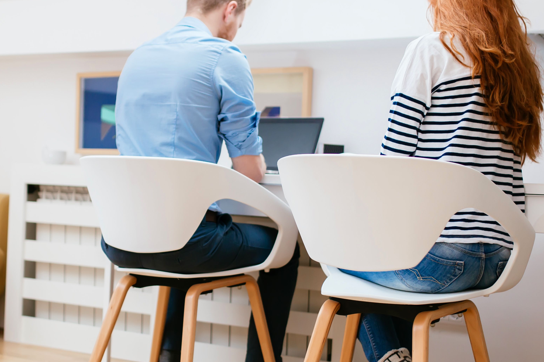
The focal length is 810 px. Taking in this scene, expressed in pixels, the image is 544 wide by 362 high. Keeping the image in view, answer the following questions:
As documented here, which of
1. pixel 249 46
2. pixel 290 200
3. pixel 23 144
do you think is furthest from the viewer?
pixel 23 144

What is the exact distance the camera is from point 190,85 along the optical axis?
224 cm

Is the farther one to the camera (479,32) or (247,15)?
(247,15)

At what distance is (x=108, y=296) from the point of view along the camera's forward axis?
9.19 ft

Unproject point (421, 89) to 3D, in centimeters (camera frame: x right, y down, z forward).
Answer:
(34, -20, 188)

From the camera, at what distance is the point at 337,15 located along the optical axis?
9.91 feet

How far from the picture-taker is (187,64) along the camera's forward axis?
2.25 metres

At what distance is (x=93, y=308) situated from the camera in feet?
10.4

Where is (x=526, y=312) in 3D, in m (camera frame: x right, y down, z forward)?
(0.83, 0.43, 2.71)

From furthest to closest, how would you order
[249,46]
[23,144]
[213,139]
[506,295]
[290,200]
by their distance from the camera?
[23,144] > [249,46] > [506,295] > [213,139] > [290,200]

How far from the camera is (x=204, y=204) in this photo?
2.07 meters

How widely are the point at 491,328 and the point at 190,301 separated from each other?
1.16 metres

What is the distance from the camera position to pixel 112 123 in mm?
3633

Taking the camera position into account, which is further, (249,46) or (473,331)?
(249,46)

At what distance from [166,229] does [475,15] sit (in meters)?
0.90

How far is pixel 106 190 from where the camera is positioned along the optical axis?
6.93ft

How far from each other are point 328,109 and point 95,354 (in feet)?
4.72

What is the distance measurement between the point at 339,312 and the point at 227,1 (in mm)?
1040

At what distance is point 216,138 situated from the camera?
2.33m

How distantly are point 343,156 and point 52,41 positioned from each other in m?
2.32

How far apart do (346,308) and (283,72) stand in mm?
1583

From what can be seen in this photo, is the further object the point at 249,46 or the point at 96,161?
the point at 249,46

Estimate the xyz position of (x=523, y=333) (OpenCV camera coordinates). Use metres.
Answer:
(0.82, 0.50, 2.71)
